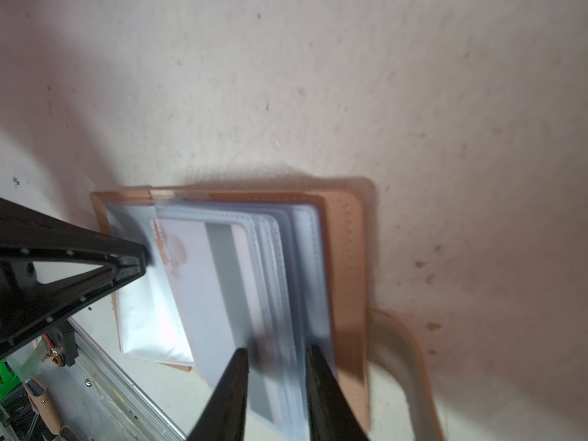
Measured from the camera, pixel x=156, y=269 sits behind pixel x=252, y=246 by 5.1cm.
The estimated depth of pixel x=166, y=419 from the camera is 21.5cm.
The image puts pixel x=413, y=284 at a depth of 8.3cm.
The camera sees pixel x=221, y=396 at a depth of 6.8cm.
